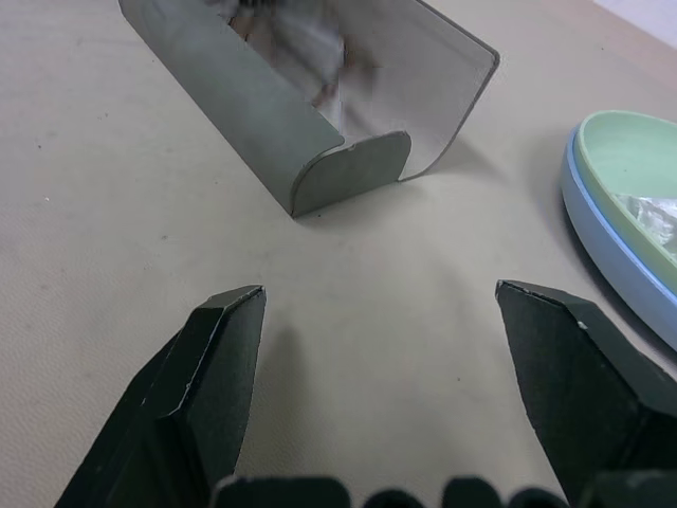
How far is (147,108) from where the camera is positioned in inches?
6.60

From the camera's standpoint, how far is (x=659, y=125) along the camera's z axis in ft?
0.724

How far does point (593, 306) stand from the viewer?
0.077 m

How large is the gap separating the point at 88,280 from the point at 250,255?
0.046 metres

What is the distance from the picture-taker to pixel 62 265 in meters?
0.115

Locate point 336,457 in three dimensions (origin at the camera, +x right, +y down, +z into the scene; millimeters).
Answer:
(1, 50, 101)

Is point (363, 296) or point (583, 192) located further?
point (583, 192)

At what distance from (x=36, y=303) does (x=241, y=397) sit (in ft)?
0.212

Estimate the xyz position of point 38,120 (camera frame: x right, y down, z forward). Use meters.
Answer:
(-0.105, -0.047, 0.148)

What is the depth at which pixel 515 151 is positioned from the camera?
222mm

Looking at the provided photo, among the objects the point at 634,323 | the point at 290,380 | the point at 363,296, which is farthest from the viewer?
the point at 634,323

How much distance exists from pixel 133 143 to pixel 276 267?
0.074 meters

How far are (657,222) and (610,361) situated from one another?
12.1 cm

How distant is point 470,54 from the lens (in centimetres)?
16.2

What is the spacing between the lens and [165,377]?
2.53 inches

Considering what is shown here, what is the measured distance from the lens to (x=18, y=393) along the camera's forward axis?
0.093 meters

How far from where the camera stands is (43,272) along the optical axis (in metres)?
0.112

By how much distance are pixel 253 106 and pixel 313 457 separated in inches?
4.34

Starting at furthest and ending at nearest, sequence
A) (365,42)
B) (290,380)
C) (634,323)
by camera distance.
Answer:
(365,42), (634,323), (290,380)

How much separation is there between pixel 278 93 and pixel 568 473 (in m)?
0.131

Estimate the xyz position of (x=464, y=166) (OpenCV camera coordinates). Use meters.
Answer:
(0.064, -0.041, 0.199)

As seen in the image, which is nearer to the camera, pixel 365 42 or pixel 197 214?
pixel 197 214
